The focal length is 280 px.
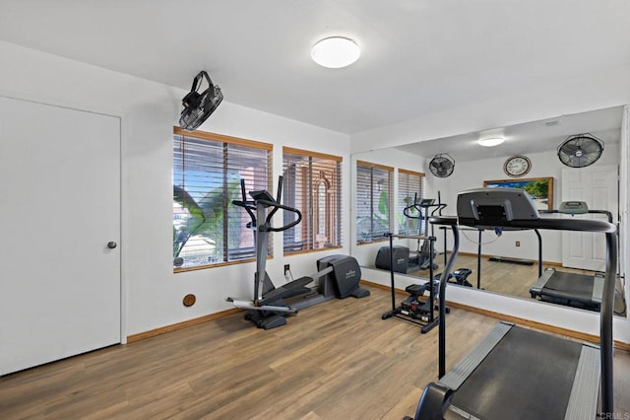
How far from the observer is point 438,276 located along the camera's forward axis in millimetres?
3635

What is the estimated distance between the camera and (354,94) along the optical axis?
3.02 meters

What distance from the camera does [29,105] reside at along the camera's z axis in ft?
7.11

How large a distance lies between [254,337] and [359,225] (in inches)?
102

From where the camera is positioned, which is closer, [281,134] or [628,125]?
[628,125]

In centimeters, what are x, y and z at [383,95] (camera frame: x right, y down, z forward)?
(74, -125, 304)

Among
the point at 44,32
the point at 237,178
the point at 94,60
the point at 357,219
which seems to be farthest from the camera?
the point at 357,219

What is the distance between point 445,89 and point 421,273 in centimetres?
251

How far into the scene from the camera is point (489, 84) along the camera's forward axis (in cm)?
278

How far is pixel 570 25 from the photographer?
1892 mm

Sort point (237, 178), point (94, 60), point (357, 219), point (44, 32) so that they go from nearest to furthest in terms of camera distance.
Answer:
point (44, 32), point (94, 60), point (237, 178), point (357, 219)

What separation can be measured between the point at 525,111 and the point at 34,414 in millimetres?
4665

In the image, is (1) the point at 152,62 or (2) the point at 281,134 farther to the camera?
(2) the point at 281,134

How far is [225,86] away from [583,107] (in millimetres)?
3420

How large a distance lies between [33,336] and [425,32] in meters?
3.70

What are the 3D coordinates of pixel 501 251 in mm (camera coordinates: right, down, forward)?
(2199, 493, 3295)

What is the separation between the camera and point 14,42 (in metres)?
2.08

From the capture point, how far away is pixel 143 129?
2.66 meters

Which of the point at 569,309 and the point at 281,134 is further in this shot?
the point at 281,134

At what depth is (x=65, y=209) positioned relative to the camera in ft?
7.55

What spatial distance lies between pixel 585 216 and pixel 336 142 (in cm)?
313

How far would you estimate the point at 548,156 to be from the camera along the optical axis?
9.54 ft

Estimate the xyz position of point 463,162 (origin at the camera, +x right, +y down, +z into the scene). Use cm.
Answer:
(188, -61, 355)
